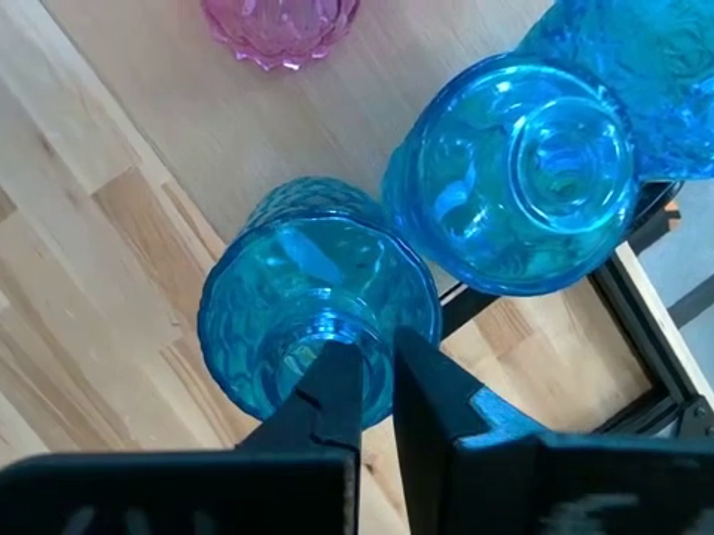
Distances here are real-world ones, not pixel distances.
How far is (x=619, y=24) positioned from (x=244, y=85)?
13.5cm

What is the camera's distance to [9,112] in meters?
0.309

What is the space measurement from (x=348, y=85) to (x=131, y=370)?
257mm

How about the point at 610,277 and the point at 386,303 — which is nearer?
the point at 386,303

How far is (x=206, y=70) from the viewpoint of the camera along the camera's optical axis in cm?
19.4

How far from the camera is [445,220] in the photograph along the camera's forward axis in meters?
0.138

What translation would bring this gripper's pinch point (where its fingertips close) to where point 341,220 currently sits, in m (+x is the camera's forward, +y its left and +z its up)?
(0.002, 0.007, 0.029)

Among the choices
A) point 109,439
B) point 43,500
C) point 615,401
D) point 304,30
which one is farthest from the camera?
point 615,401

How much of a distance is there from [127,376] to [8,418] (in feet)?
0.287

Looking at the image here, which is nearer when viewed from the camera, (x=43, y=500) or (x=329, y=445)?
(x=43, y=500)

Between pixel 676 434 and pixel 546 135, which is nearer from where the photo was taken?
pixel 546 135

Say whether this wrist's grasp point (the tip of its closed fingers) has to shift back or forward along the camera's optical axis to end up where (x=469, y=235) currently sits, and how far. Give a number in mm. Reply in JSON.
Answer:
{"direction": "forward", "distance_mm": 27}

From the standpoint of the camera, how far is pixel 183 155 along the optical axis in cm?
19.5

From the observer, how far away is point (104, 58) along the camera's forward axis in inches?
7.36

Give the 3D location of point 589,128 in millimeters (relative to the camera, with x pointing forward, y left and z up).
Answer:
(129, -60, 36)

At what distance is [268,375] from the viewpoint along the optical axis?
0.106m

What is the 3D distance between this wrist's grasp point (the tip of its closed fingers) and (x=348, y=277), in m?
0.017

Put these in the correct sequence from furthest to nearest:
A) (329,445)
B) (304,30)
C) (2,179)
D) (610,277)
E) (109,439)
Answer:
(610,277)
(109,439)
(2,179)
(304,30)
(329,445)

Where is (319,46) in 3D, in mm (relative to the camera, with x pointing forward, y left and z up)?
(184, 15, 85)

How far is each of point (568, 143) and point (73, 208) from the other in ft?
1.042

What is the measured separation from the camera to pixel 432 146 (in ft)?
0.450

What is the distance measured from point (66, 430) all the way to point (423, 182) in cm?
33.2

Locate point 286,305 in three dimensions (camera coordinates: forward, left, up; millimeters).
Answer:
(109, 16, -9)

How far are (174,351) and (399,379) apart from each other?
11.56 inches

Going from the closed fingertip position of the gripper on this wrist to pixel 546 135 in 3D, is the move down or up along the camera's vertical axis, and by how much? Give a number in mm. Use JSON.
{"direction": "up", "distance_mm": 53}

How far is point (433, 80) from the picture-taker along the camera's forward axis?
0.692 feet

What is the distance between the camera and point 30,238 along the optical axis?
0.318 m
